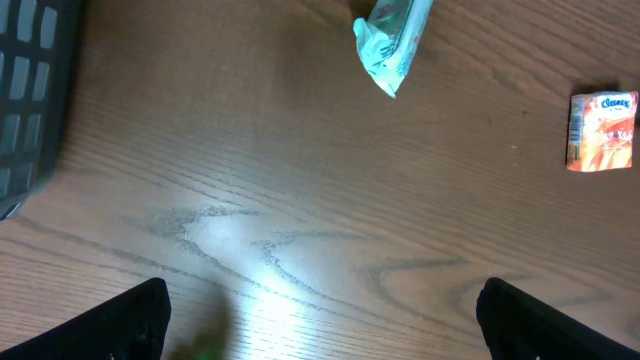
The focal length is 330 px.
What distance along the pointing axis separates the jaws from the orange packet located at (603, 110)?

9.7 inches

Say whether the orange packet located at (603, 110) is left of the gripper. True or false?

False

